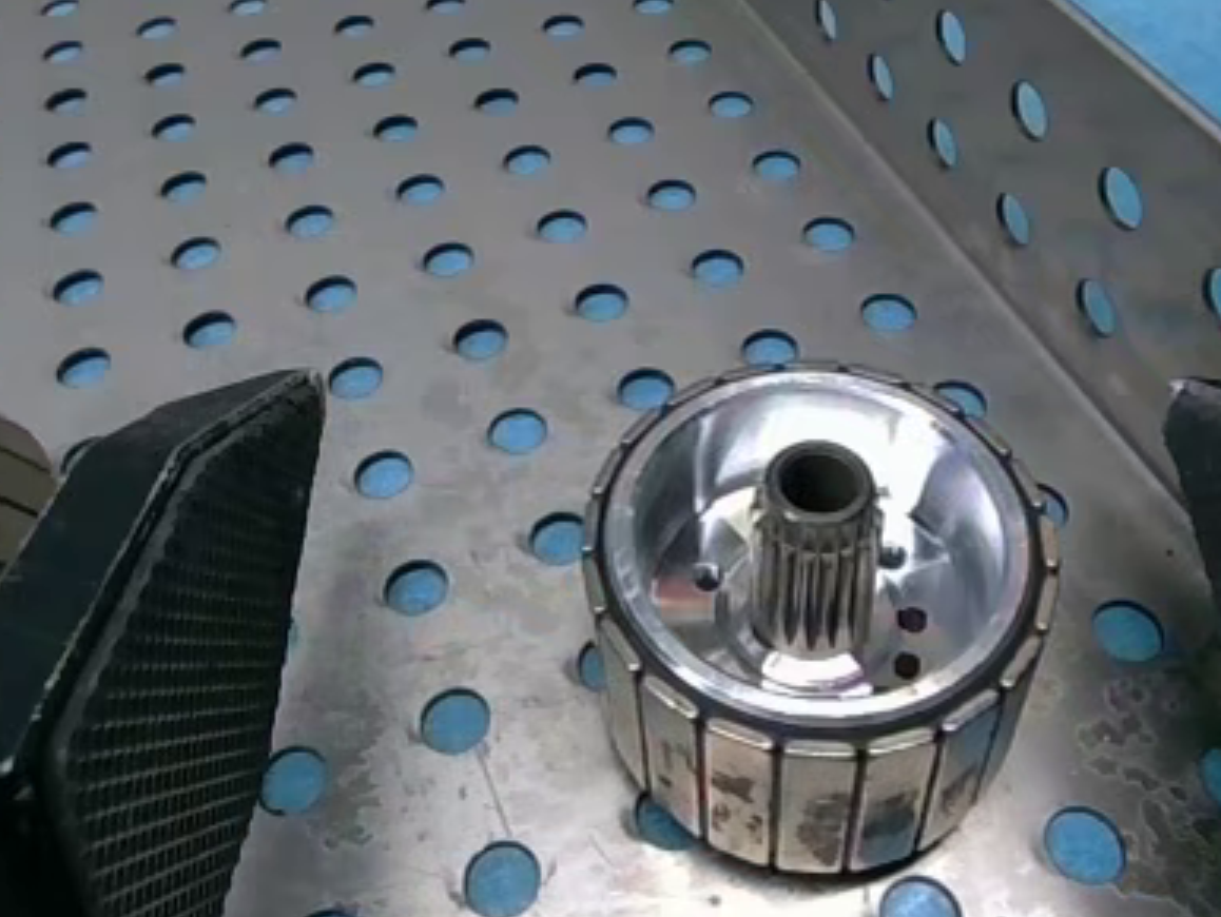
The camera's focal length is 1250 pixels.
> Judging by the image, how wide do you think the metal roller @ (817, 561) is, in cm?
Looks like 3.2 cm.
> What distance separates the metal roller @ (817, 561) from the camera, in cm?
Estimated at 8.3 cm.
